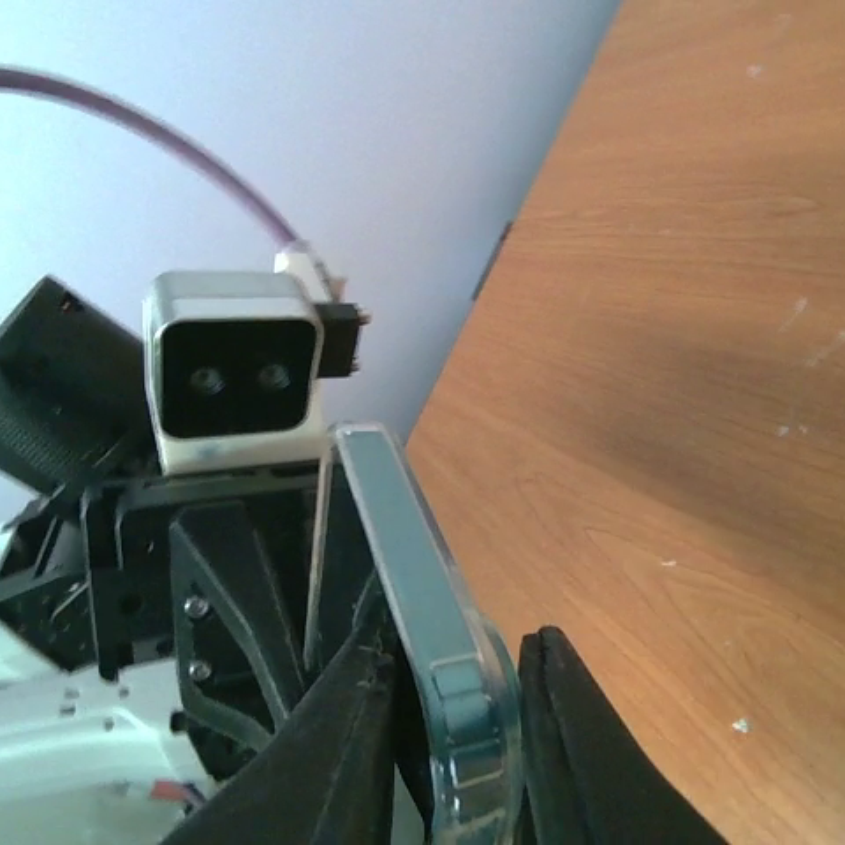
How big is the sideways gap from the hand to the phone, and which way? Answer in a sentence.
The sideways correction needed to align the end effector with the phone is 0.5 inches left.
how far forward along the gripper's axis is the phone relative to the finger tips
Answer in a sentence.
The forward offset of the phone from the gripper's fingertips along the tool axis is 0.4 inches.
